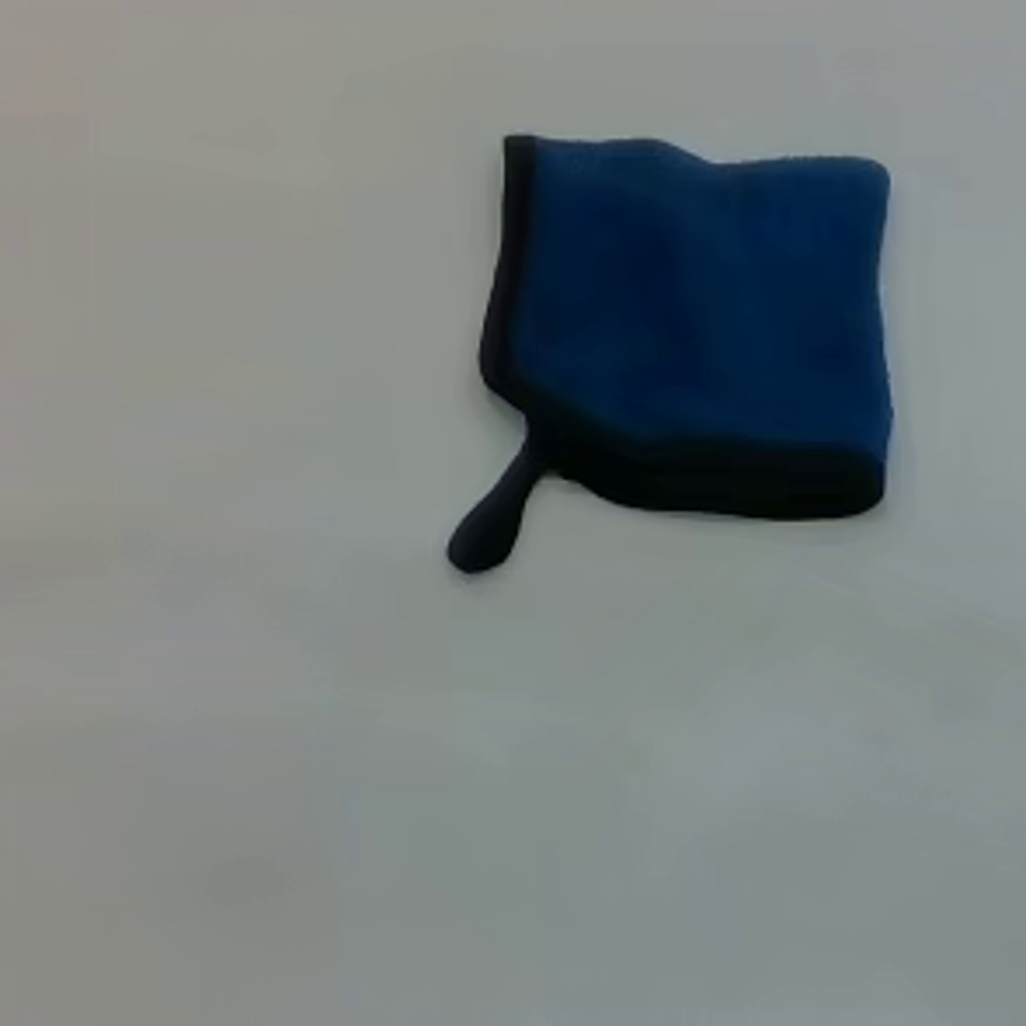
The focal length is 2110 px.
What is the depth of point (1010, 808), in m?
0.524
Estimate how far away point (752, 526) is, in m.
0.564
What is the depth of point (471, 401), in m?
0.583
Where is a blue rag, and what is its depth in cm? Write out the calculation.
Location: (697, 321)
Edge pixels: (480, 354), (883, 365)
Span in the image = sqrt((883 - 480)**2 + (365 - 354)**2) = 403 px
True span ~ 11.1 cm
Distance = focal length * true span / span in the image = 2110 * 11.1 / 403 = 58.1 cm
